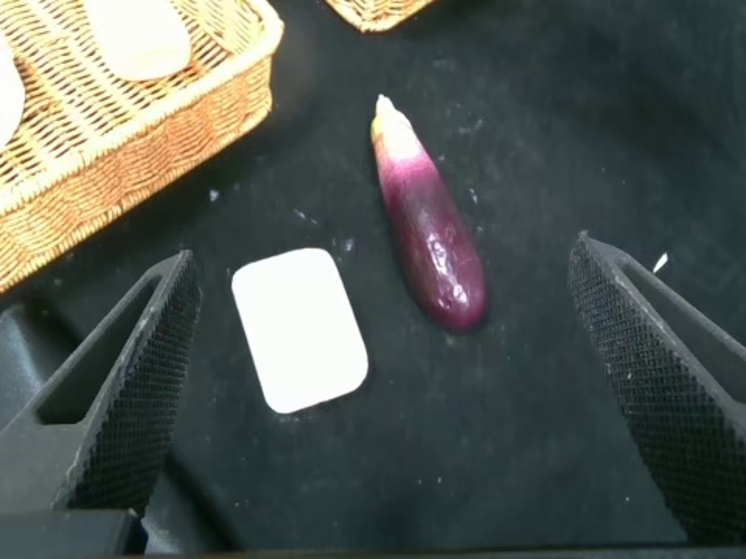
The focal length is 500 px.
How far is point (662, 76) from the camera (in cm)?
43.5
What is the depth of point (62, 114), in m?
0.307
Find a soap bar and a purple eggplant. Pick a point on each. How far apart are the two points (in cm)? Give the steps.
Soap bar: at (137, 25), depth ~ 30.3 cm
Purple eggplant: at (440, 261), depth ~ 29.2 cm
Offset in the image plane ~ 23.2 cm
Depth offset = 30.3 - 29.2 = 1.1 cm
Total distance = sqrt(offset in the image plane**2 + depth offset**2) = sqrt(23.2**2 + 1.1**2) = 23.2 cm
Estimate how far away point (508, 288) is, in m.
0.333
